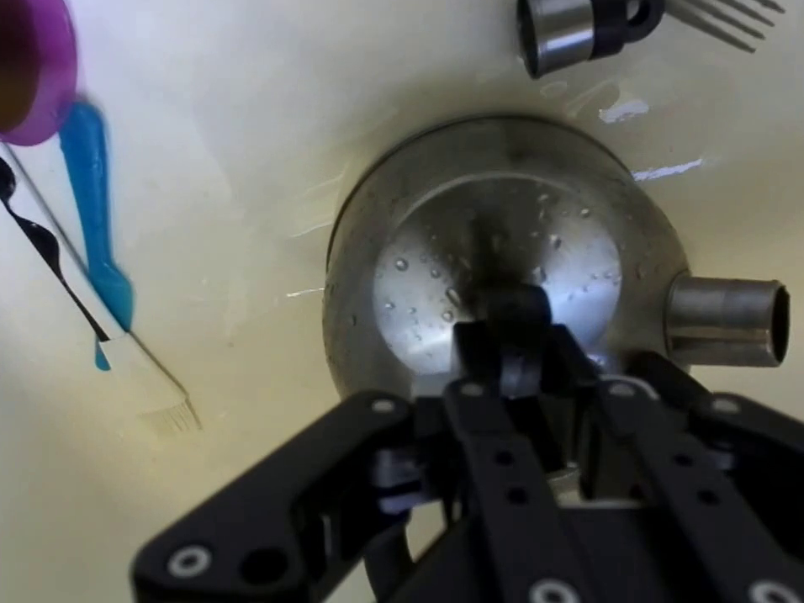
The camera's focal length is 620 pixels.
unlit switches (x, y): Unlit switches not found
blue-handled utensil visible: Yes
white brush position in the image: (143, 380)
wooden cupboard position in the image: Can't see any wooden cupboard
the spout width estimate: 4.4 cm
